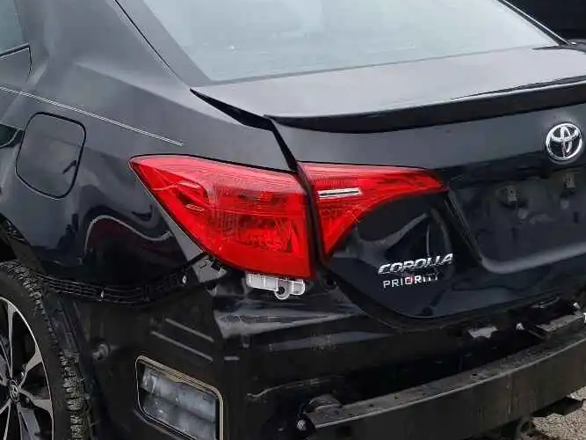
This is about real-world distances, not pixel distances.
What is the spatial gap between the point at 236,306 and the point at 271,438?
327mm

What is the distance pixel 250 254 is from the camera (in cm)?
248

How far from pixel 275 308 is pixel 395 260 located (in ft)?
0.97

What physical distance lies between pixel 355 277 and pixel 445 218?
10.6 inches

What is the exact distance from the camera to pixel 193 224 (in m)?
2.52

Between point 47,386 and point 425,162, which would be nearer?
point 425,162

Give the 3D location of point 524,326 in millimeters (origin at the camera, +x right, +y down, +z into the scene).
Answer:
(578, 268, 2871)

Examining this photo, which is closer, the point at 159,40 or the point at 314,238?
the point at 314,238

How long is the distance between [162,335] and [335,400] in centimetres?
43

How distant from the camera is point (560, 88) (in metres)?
2.87

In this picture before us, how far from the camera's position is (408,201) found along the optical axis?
254cm

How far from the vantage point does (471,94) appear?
2771mm

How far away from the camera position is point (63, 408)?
2.94m

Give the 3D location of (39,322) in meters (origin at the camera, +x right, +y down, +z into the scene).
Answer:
(-0.68, 0.27, 2.97)

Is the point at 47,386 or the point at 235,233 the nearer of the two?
the point at 235,233

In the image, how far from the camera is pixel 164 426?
8.89 ft

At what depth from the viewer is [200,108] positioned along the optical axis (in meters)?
2.64

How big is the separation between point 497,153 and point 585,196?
396 mm

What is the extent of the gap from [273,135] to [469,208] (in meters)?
0.51

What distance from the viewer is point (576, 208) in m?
2.93

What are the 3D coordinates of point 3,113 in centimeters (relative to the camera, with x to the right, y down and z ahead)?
(-82, -30, 310)
